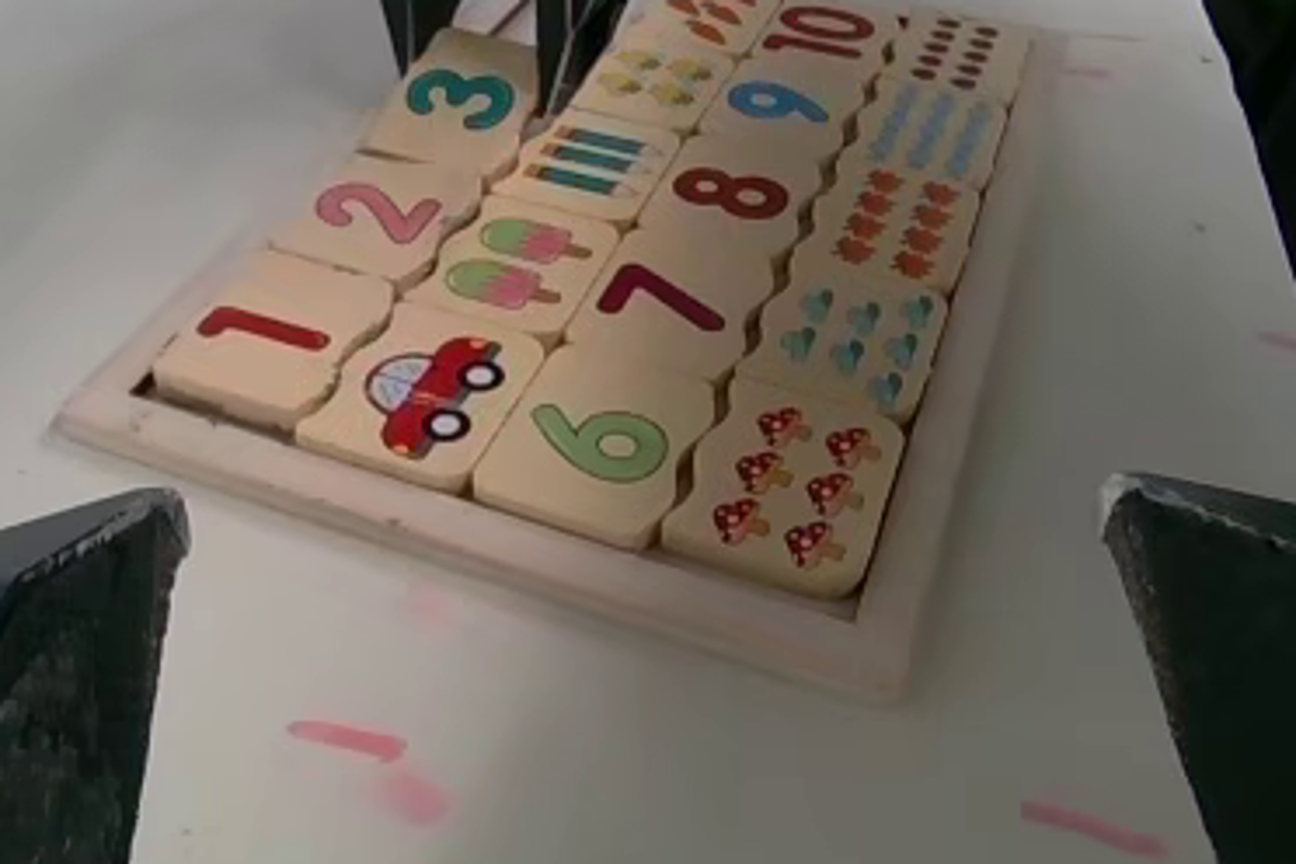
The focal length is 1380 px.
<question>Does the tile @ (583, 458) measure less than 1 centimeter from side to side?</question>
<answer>no</answer>
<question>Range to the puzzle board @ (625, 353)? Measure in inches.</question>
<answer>Estimated at 8.8 inches.</answer>
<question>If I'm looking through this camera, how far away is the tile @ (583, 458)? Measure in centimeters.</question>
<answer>20.4 centimeters from the camera.</answer>
